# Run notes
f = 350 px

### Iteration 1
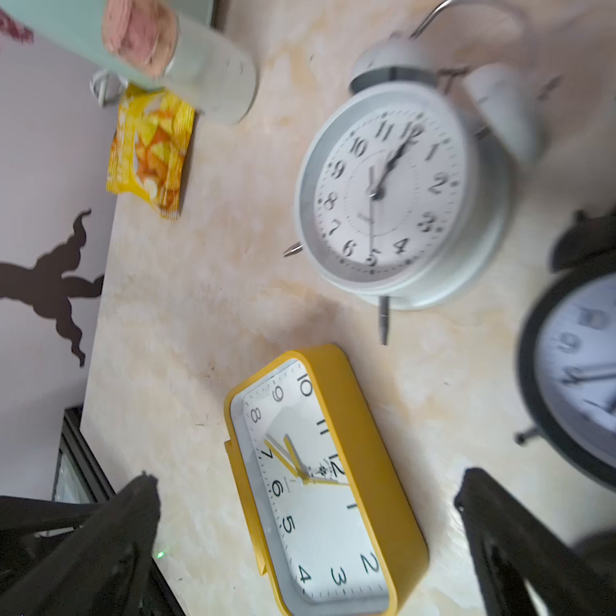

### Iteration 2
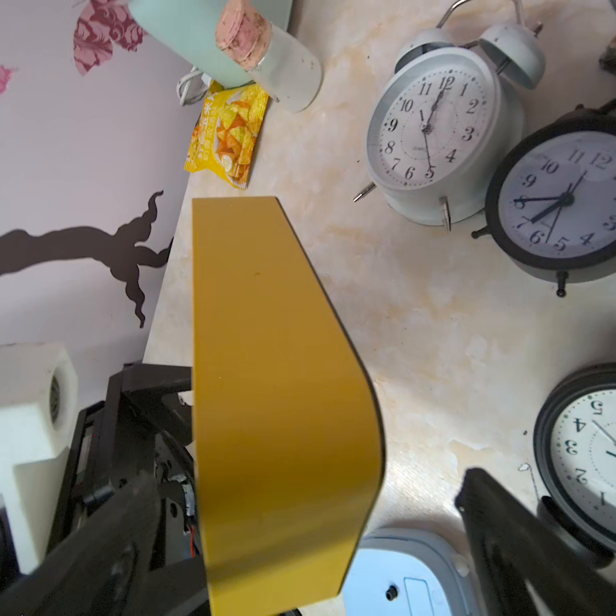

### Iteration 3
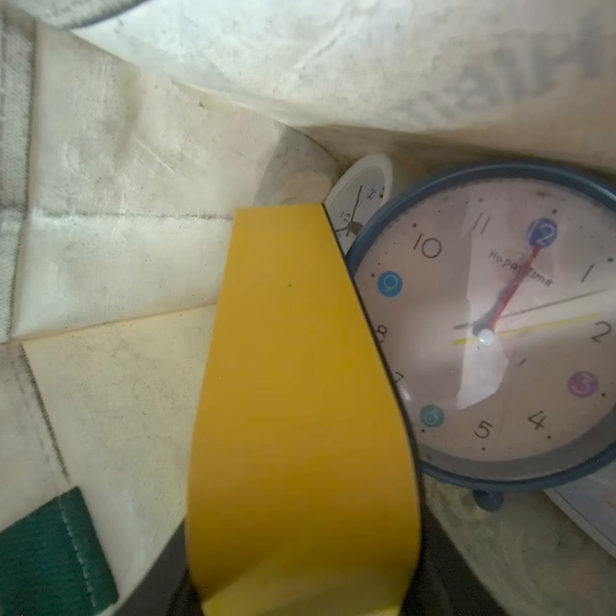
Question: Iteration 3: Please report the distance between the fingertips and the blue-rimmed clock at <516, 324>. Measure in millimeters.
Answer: 95 mm

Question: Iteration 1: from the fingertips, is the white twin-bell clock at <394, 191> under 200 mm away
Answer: Yes

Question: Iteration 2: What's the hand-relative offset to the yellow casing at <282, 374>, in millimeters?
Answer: Left 7 mm / up 35 mm / forward 3 mm

